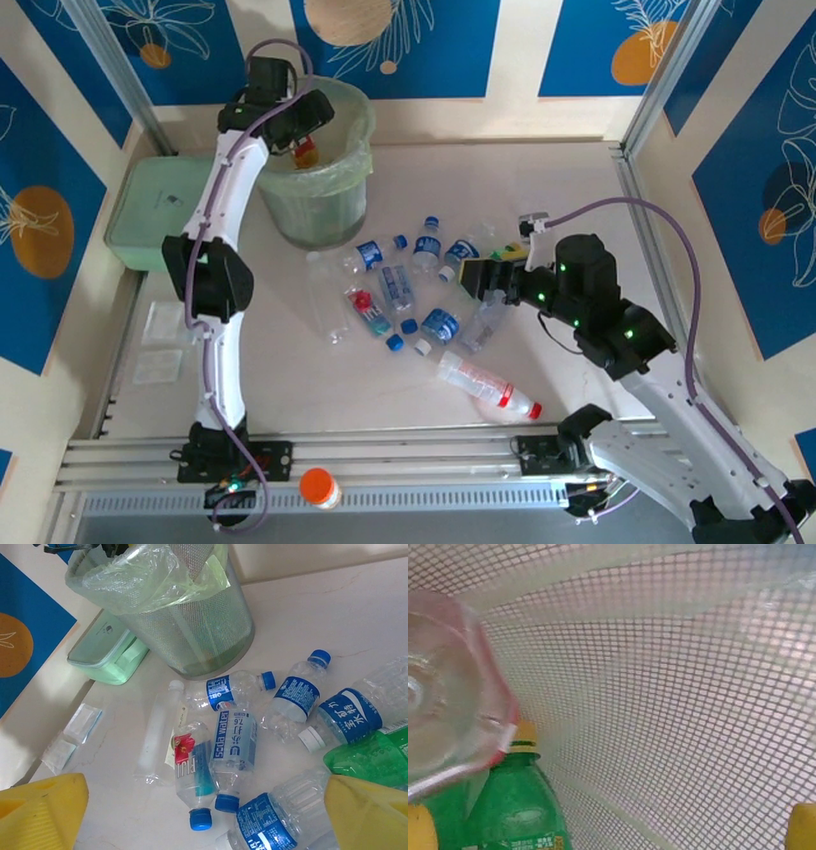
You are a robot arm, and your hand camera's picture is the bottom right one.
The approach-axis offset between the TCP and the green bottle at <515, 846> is 3.5 in.
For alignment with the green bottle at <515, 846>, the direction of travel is left.
